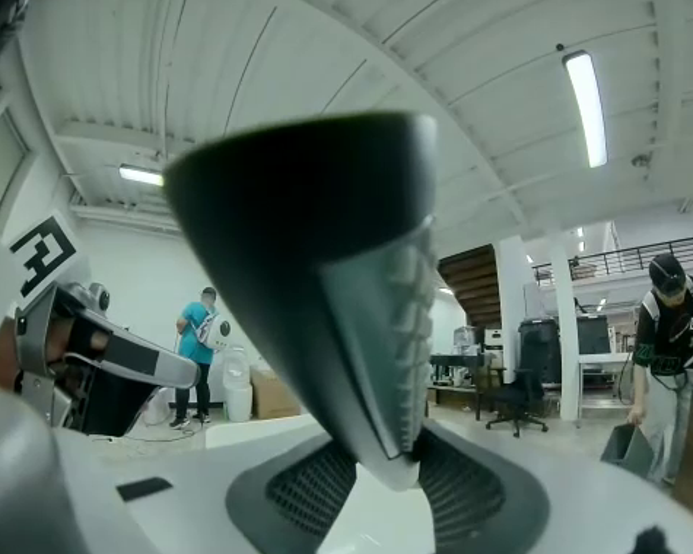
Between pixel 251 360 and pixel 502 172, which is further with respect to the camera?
pixel 251 360

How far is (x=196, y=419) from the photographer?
2.274 m

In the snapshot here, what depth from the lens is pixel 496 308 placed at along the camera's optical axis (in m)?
4.185

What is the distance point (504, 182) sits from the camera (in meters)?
2.259

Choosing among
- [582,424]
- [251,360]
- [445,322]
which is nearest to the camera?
[582,424]

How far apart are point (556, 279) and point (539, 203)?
3.753 feet

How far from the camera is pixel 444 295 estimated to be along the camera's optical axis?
5306 millimetres

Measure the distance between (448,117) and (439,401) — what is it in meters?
3.848

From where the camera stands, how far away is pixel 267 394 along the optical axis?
2620mm

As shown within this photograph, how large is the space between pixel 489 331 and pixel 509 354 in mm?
965

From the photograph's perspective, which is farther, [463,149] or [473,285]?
[473,285]

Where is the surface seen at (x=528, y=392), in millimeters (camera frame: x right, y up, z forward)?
(1831, -1143, 1560)

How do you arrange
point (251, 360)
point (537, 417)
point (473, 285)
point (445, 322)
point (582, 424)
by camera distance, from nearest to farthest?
point (582, 424), point (537, 417), point (251, 360), point (473, 285), point (445, 322)

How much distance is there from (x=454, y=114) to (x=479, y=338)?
4051 mm

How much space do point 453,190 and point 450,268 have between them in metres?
2.169

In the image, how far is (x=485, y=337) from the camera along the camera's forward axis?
3628 mm

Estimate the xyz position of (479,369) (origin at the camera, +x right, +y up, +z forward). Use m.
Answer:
(1.907, -1.320, 2.633)

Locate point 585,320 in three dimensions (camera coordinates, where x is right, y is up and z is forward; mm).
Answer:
(3164, -450, 1867)

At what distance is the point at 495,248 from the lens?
331.7 centimetres

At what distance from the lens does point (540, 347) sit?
1.843 metres

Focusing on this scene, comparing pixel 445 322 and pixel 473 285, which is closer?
pixel 473 285

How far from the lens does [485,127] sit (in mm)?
1653

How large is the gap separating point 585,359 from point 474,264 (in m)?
2.712
